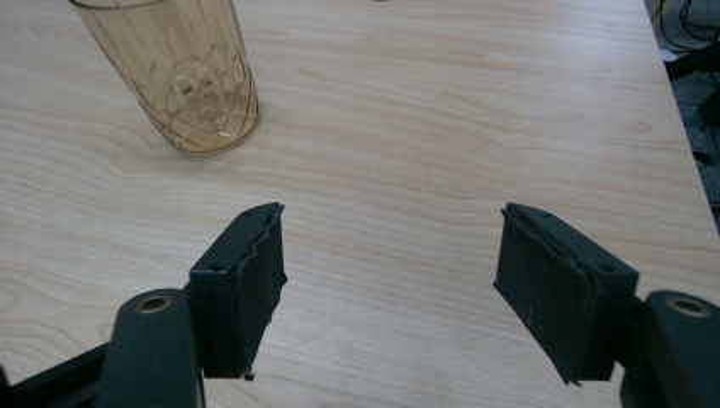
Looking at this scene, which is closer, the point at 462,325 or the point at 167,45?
the point at 462,325

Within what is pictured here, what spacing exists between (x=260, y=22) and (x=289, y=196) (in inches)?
8.48

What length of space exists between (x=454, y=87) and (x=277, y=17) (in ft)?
0.627

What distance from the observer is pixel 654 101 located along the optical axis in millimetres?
259

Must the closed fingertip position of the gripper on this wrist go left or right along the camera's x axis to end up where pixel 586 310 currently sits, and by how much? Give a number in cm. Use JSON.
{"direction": "right", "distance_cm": 3.4}

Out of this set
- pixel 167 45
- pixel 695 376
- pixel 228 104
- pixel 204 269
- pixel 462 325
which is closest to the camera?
pixel 695 376

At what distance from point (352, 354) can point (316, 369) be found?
1.7 centimetres

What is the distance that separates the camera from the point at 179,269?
0.196 metres

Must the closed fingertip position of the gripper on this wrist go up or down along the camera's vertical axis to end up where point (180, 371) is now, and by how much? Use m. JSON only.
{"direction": "down", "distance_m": 0.017}

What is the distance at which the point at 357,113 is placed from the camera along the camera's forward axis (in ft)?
0.868

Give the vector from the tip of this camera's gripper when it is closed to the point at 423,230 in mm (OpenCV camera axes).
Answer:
(27, 8, 92)

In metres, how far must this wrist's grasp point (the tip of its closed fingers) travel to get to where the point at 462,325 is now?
0.088

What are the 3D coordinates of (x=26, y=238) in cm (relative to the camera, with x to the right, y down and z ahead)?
(-19.3, 2.0, 21.3)

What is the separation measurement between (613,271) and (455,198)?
5.89 inches

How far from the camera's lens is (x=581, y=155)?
232mm

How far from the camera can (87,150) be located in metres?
0.255

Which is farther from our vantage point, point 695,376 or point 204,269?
point 204,269

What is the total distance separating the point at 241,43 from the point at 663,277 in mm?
267

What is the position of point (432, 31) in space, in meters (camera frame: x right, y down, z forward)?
(0.064, -0.152, 0.325)

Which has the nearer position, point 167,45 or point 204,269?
point 204,269

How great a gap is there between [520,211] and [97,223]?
23.1 centimetres

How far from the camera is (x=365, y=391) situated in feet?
0.516

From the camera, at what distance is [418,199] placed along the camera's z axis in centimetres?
21.7

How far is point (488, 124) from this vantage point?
0.825ft

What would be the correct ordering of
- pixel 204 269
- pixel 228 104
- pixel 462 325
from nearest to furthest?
pixel 204 269 → pixel 462 325 → pixel 228 104

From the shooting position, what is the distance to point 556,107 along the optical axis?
259mm

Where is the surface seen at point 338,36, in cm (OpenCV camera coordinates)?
(-1.8, -14.8, 32.7)
